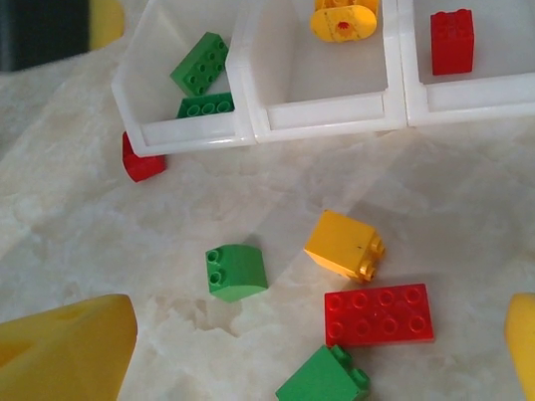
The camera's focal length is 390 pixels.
> First claim: the yellow lego at x=344, y=246 is not nearer the camera than the green brick at x=202, y=65. Second claim: the green brick at x=202, y=65 is not nearer the camera than the yellow lego at x=344, y=246. Which is accurate, the second claim or the first claim?
the second claim
> If the aim is to nudge the red lego at x=366, y=316 so it ends up nearer the green brick at x=202, y=65, should the gripper contact the red lego at x=366, y=316 on its left or right side from the camera's perspective?
right
> With col = 1 - int(2 * x / width), which index would the red lego at x=366, y=316 get, column 0 or column 1?
column 0
> Were the wrist camera rolled upside down about its lens axis, would the green brick at x=202, y=65 show up to the right or left of the yellow lego at x=344, y=246?
right
> Going from the bottom of the image toward the top, which do you get to later: the red lego at x=366, y=316 or the yellow lego at x=344, y=246?
the yellow lego
